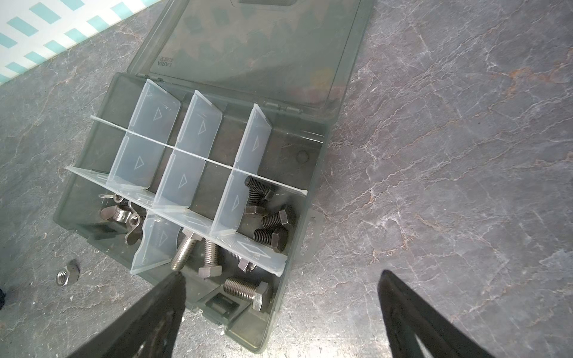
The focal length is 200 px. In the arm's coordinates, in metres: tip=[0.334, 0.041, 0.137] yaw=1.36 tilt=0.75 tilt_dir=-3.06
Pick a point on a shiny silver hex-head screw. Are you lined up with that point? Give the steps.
Shiny silver hex-head screw: pixel (253, 294)
Where the gripper would land if lowered straight down: (311, 251)
Offset right in the picture ≈ -0.057 m
Offset up in the picture ≈ -0.037 m
Picture right, in the arm's axes = (cos(yaw), sin(yaw)) = (cos(1.36), sin(1.36)) = (0.209, 0.978)
Picture up, in the arm's axes = (-sin(yaw), cos(yaw)) = (-0.978, 0.209)
Move = offset right × picture right + offset up × picture up = -0.057 × (0.209, 0.978) + (-0.037) × (-0.978, 0.209) = (0.024, -0.063) m
New position = tip + move = (0.334, 0.041) + (0.024, -0.063) = (0.358, -0.022) m
Distance to move = √(0.024² + (-0.063)²) = 0.067 m
Lined up (within 0.02 m)? 0.067 ≥ 0.02, so no
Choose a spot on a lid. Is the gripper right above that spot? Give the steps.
Lid: pixel (273, 51)
Where the gripper would land if lowered straight down: (311, 251)
Offset right in the picture ≈ -0.038 m
Offset up in the picture ≈ 0.237 m
Picture right, in the arm's axes = (cos(yaw), sin(yaw)) = (cos(1.36), sin(1.36)) = (0.209, 0.978)
Picture up, in the arm's axes = (-sin(yaw), cos(yaw)) = (-0.978, 0.209)
Move = offset right × picture right + offset up × picture up = -0.038 × (0.209, 0.978) + 0.237 × (-0.978, 0.209) = (-0.240, 0.012) m
New position = tip + move = (0.334, 0.041) + (-0.240, 0.012) = (0.094, 0.053) m
Distance to move = √((-0.240)² + 0.012²) = 0.240 m
Lined up (within 0.02 m)? 0.240 ≥ 0.02, so no
